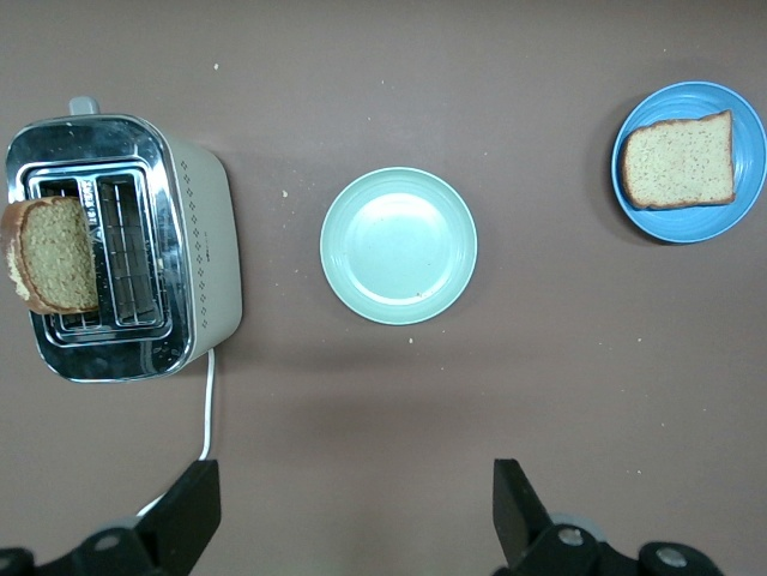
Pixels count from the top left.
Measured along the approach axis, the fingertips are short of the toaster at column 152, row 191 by 267 millimeters.
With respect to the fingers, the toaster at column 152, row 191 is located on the left.
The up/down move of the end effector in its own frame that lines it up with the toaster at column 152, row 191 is 132 millimeters up.
